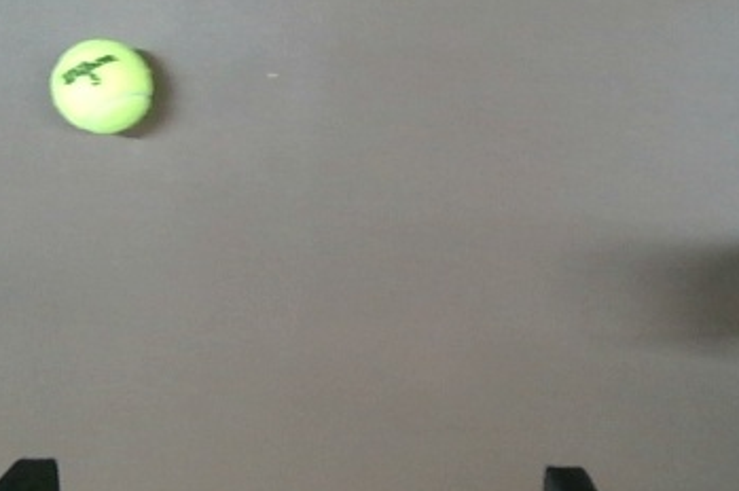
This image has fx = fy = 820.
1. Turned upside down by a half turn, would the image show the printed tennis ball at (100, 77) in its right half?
yes
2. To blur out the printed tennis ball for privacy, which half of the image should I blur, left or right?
left
